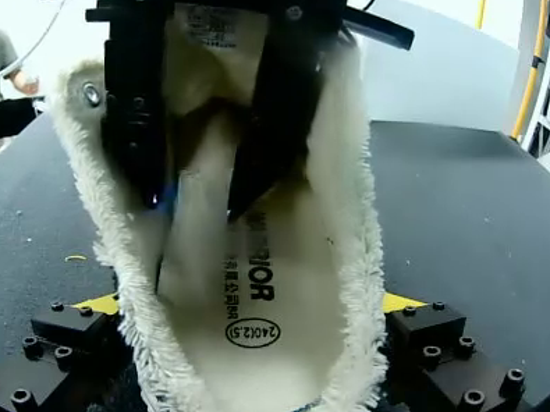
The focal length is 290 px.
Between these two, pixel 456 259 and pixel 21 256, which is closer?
pixel 21 256

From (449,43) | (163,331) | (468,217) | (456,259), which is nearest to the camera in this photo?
(163,331)

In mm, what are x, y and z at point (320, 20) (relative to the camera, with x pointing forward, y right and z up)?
(81, 16, 60)

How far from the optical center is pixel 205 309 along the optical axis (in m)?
0.10

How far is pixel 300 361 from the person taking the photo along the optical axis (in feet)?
0.27

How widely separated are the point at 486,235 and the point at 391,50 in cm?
20.6

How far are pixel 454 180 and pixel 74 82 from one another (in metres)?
0.28

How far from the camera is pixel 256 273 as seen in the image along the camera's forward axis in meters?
0.11

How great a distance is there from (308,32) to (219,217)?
82 millimetres

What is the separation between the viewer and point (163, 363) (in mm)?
62

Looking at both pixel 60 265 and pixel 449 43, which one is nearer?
pixel 60 265

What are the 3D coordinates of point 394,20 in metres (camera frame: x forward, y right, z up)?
(0.238, 0.127, 0.185)

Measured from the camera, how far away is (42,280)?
0.363 ft

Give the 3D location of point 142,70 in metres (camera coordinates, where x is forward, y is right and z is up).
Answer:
(0.084, -0.044, 0.046)

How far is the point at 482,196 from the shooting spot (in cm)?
21.0

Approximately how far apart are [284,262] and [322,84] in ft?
0.22

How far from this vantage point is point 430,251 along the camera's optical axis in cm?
15.8

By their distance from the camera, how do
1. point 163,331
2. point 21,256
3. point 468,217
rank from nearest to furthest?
1. point 163,331
2. point 21,256
3. point 468,217

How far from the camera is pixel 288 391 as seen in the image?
0.07 metres

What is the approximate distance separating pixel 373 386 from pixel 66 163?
0.24 m

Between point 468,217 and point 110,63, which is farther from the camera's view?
point 468,217

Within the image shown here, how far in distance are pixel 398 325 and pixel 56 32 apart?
1.67m

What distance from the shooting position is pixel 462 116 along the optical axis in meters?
0.33
